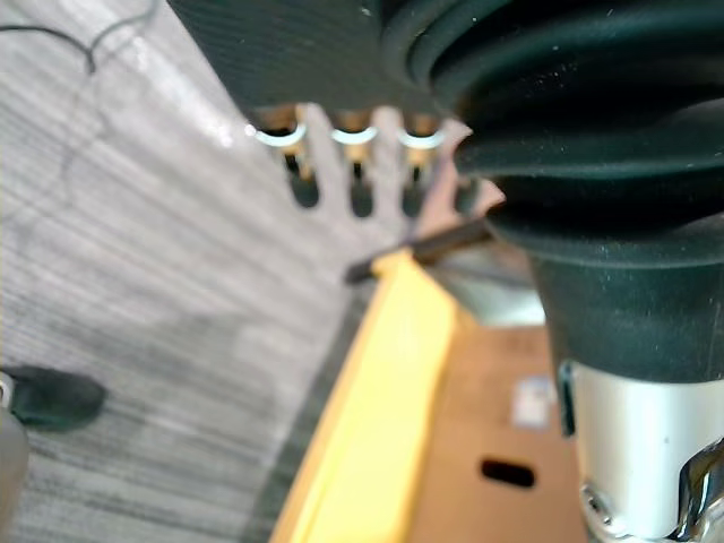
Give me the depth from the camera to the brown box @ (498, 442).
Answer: Close to 16.4 in.
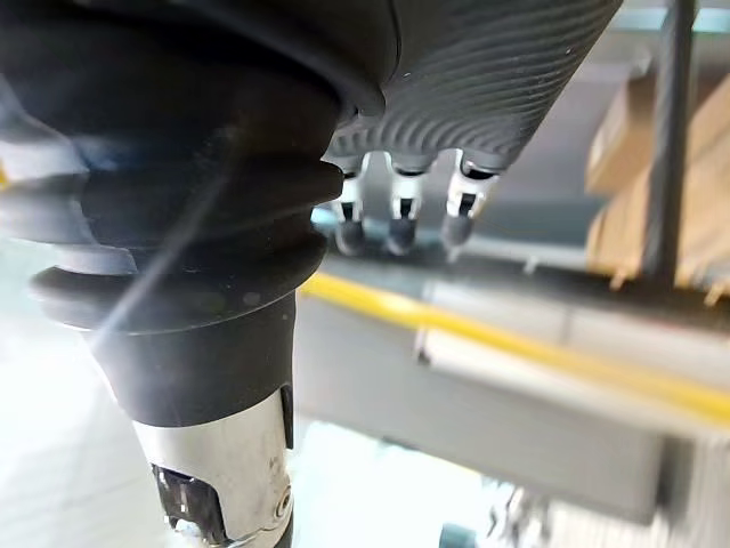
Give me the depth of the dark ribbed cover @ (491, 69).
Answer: Close to 2.9 in.
